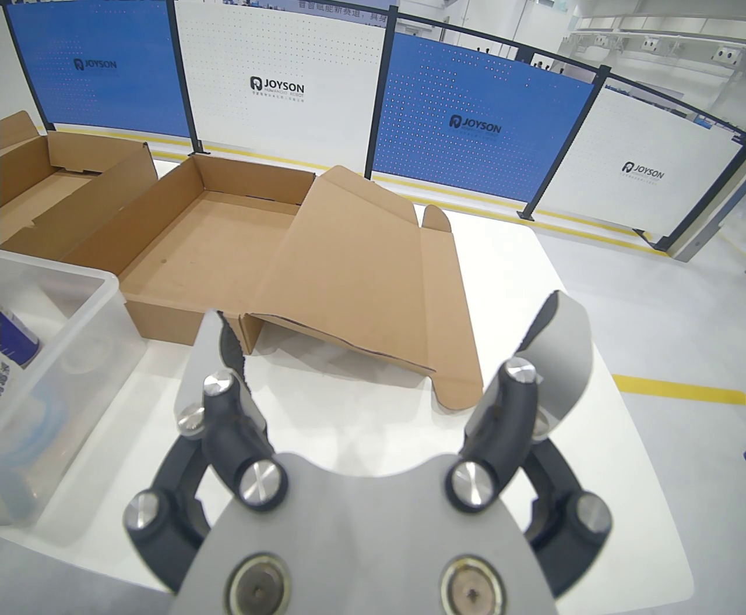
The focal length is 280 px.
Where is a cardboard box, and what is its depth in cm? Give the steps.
Location: (348, 269)
Edge pixels: (109, 220), (466, 304)
Size in pixels = √((466 − 109)² + (304 − 220)²) = 367 px
Physical size ≈ 48.1 cm
Depth = focal length × physical size / size in pixels = 280 × 48.1 / 367 = 36.7 cm
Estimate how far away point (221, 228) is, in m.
0.436
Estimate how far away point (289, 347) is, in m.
0.314
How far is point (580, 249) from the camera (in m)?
2.165
